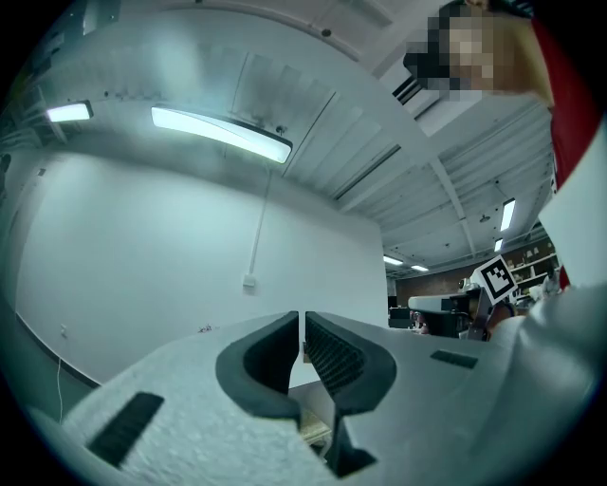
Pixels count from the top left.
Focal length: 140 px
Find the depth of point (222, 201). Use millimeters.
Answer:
1267 mm
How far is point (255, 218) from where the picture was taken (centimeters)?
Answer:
137.9 cm
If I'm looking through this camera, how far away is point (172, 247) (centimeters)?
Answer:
93.3 cm
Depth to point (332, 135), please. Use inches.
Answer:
46.9 in
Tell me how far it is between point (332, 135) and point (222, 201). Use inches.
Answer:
49.5 in
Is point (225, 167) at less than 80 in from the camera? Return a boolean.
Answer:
true
